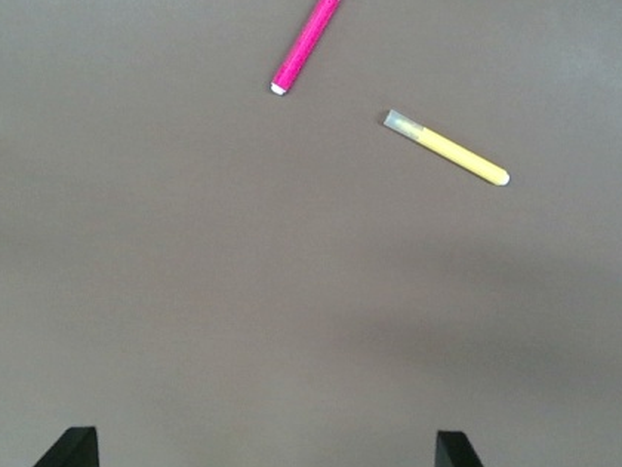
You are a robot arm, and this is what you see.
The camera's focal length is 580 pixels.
Which appears later when sweeping across the photo from left to right, the pink pen at (299,52) or the yellow pen at (394,122)?
the yellow pen
If this photo were mirrored horizontally, which would appear on the left, the yellow pen at (394,122) or the pink pen at (299,52)?
the yellow pen
